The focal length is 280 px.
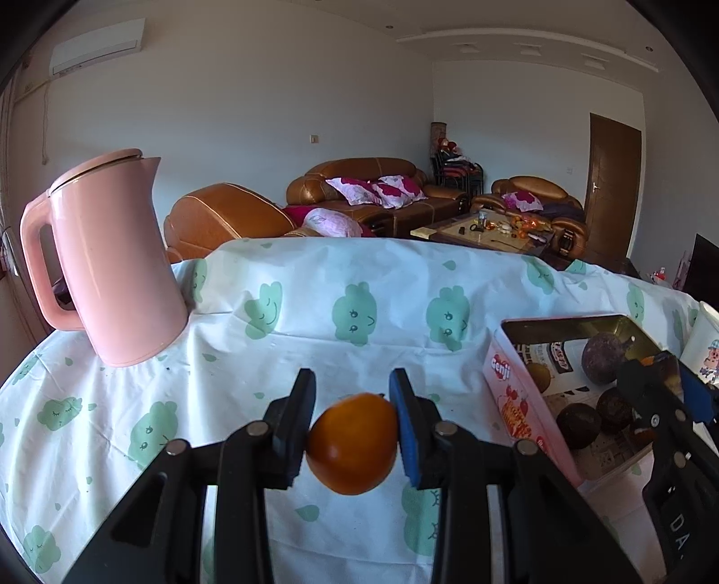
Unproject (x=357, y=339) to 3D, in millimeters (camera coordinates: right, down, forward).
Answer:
(6, 31, 260)

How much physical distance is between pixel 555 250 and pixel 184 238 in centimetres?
352.9

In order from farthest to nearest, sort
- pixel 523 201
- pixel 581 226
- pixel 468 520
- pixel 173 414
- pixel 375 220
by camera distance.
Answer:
pixel 523 201 → pixel 581 226 → pixel 375 220 → pixel 173 414 → pixel 468 520

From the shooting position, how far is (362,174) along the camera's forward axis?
2.679m

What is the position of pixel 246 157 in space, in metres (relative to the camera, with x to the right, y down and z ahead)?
(-0.920, -1.314, 2.036)

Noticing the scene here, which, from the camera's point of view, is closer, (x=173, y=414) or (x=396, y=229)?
(x=173, y=414)

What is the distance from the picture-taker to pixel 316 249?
298 mm

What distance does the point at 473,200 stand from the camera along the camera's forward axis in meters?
3.120

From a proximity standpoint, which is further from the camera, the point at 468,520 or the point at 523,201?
the point at 523,201

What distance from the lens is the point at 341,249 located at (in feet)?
0.966

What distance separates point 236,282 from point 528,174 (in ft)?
14.522

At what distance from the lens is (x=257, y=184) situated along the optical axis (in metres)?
2.219

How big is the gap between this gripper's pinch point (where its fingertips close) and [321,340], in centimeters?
13.4

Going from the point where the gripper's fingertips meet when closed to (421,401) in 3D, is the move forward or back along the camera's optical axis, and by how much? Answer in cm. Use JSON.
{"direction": "back", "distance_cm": 3.6}

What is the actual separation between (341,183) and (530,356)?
2.401 meters

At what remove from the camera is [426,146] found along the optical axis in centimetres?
378.9

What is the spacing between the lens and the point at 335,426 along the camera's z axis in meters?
0.088

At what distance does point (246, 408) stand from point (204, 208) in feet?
3.781

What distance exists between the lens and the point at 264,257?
30.0 cm

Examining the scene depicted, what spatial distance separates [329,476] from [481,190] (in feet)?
14.926

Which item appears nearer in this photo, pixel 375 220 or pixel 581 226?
pixel 375 220

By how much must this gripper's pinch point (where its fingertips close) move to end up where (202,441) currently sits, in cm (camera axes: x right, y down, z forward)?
(-10.2, 5.7, 2.2)

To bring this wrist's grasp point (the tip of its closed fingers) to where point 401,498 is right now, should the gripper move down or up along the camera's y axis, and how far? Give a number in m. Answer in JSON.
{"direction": "down", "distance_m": 0.076}

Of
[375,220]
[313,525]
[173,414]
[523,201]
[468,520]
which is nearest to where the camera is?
[468,520]

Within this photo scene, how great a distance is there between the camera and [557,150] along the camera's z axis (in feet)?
8.676

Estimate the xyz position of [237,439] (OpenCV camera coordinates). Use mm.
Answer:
(-34, 40, 71)

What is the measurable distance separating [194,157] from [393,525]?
2425 mm
